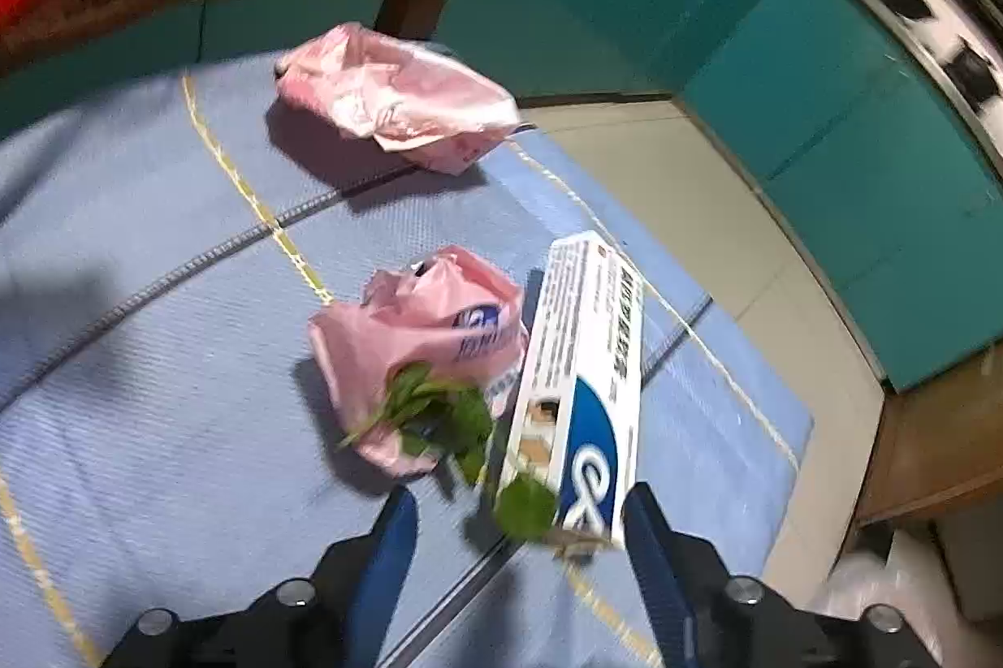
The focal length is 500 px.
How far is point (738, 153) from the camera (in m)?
1.413
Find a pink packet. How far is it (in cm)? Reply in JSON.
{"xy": [449, 316], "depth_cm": 13.6}
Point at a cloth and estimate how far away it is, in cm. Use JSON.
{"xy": [143, 445], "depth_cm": 12.8}
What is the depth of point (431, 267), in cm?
14.1
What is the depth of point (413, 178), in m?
0.224
